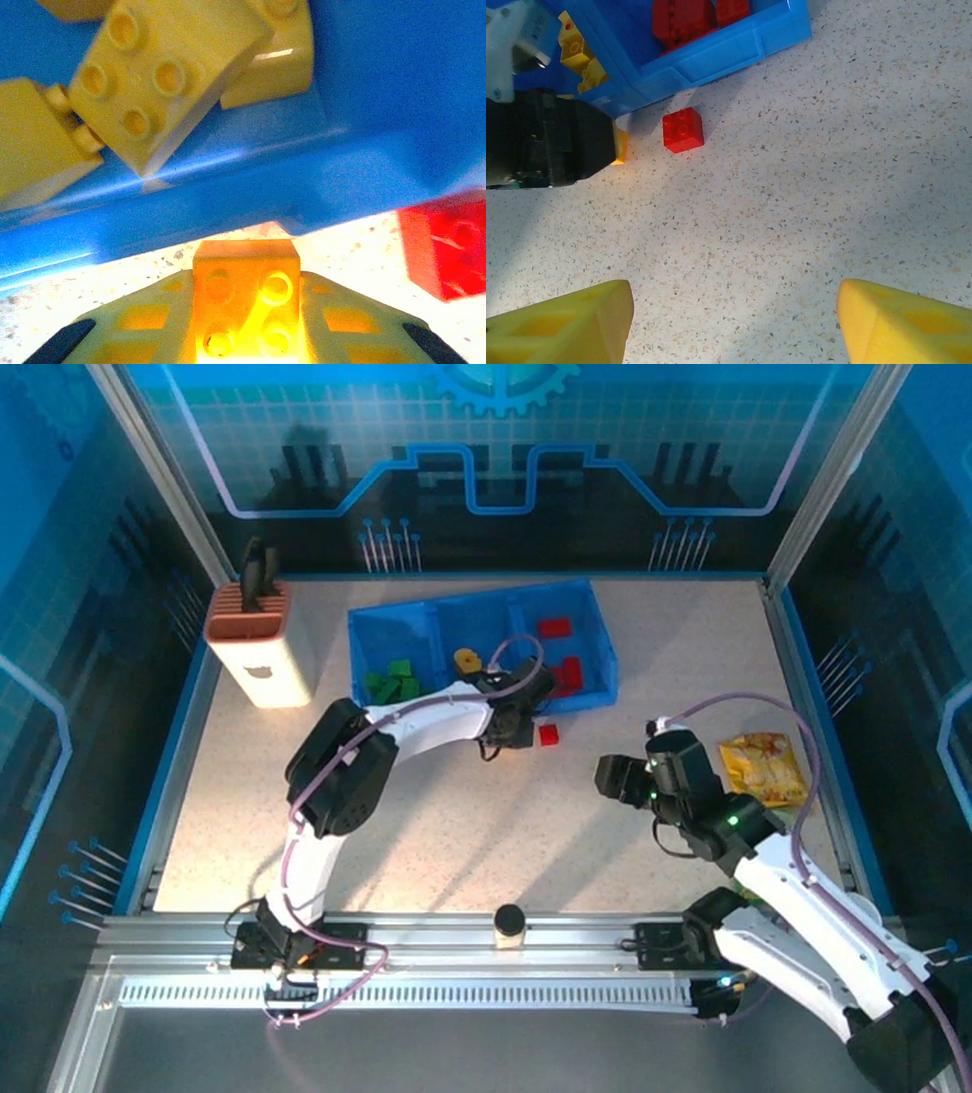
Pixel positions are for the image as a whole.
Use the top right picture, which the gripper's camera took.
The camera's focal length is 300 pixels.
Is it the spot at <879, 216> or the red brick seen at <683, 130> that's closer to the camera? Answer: The spot at <879, 216>.
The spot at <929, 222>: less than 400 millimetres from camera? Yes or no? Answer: Yes.
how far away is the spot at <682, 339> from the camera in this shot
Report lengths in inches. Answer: 9.2 inches.
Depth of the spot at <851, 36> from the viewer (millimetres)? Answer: 248 millimetres.
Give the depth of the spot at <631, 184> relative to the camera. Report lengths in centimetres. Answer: 29.4 centimetres.
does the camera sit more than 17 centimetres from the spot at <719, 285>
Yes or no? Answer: Yes.
